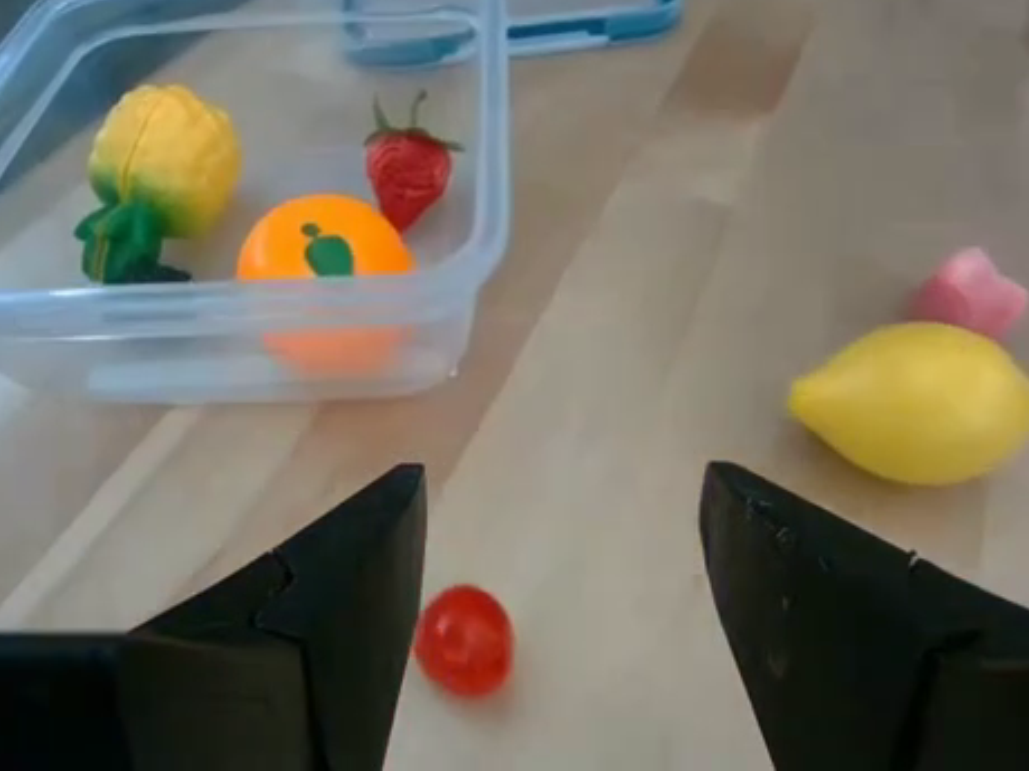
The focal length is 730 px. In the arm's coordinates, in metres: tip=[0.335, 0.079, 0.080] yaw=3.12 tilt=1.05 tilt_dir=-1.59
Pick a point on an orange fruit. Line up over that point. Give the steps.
Orange fruit: pixel (323, 235)
Going straight down, the gripper lands at: (535, 684)
Gap right in the picture ≈ -0.055 m
Gap up in the picture ≈ 0.104 m
Picture right, in the arm's axes = (cos(yaw), sin(yaw)) = (cos(3.12), sin(3.12)) = (-1.000, 0.022)
Picture up, in the arm's axes = (-sin(yaw), cos(yaw)) = (-0.022, -1.000)
Move = gap right × picture right + gap up × picture up = -0.055 × (-1.000, 0.022) + 0.104 × (-0.022, -1.000) = (0.053, -0.105) m
New position = tip + move = (0.335, 0.079) + (0.053, -0.105) = (0.388, -0.026) m
Length of the move = √(0.053² + (-0.105)²) = 0.118 m
Lined up to begin with (within 0.02 m)? 0.118 ≥ 0.02, so no
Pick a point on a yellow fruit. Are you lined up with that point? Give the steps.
Yellow fruit: pixel (922, 403)
Going straight down, the gripper lands at: (535, 684)
Gap right in the picture ≈ 0.098 m
Gap up in the picture ≈ 0.054 m
Picture right, in the arm's axes = (cos(yaw), sin(yaw)) = (cos(3.12), sin(3.12)) = (-1.000, 0.022)
Picture up, in the arm's axes = (-sin(yaw), cos(yaw)) = (-0.022, -1.000)
Move = gap right × picture right + gap up × picture up = 0.098 × (-1.000, 0.022) + 0.054 × (-0.022, -1.000) = (-0.099, -0.052) m
New position = tip + move = (0.335, 0.079) + (-0.099, -0.052) = (0.236, 0.027) m
Length of the move = √((-0.099)² + (-0.052)²) = 0.112 m
Lined up (within 0.02 m)? 0.112 ≥ 0.02, so no
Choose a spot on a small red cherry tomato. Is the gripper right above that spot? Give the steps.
Small red cherry tomato: pixel (466, 633)
Going straight down, the gripper lands at: (535, 684)
Gap right in the picture ≈ -0.015 m
Gap up in the picture ≈ 0.006 m
Picture right, in the arm's axes = (cos(yaw), sin(yaw)) = (cos(3.12), sin(3.12)) = (-1.000, 0.022)
Picture up, in the arm's axes = (-sin(yaw), cos(yaw)) = (-0.022, -1.000)
Move = gap right × picture right + gap up × picture up = -0.015 × (-1.000, 0.022) + 0.006 × (-0.022, -1.000) = (0.015, -0.006) m
New position = tip + move = (0.335, 0.079) + (0.015, -0.006) = (0.350, 0.073) m
Length of the move = √(0.015² + (-0.006)²) = 0.016 m
Lined up (within 0.02 m)? 0.016 < 0.02, so yes
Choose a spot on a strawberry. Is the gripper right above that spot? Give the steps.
Strawberry: pixel (406, 155)
Going straight down, the gripper lands at: (535, 684)
Gap right in the picture ≈ -0.039 m
Gap up in the picture ≈ 0.173 m
Picture right, in the arm's axes = (cos(yaw), sin(yaw)) = (cos(3.12), sin(3.12)) = (-1.000, 0.022)
Picture up, in the arm's axes = (-sin(yaw), cos(yaw)) = (-0.022, -1.000)
Move = gap right × picture right + gap up × picture up = -0.039 × (-1.000, 0.022) + 0.173 × (-0.022, -1.000) = (0.035, -0.174) m
New position = tip + move = (0.335, 0.079) + (0.035, -0.174) = (0.370, -0.095) m
Length of the move = √(0.035² + (-0.174)²) = 0.177 m
Lined up (within 0.02 m)? 0.177 ≥ 0.02, so no
